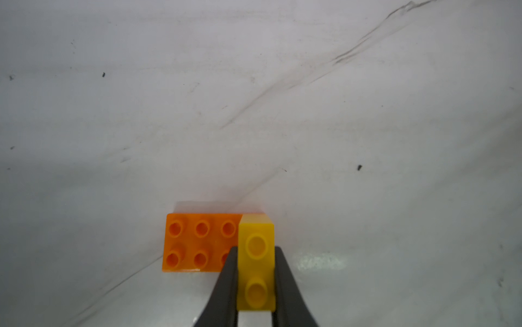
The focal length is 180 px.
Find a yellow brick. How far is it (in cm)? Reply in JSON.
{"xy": [256, 269], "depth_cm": 7.8}
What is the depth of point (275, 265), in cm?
8.3
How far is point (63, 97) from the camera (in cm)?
13.6
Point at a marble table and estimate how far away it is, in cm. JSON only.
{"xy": [282, 99], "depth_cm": 14.2}
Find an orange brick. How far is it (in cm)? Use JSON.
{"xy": [198, 243], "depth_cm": 10.7}
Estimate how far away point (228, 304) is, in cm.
6.6
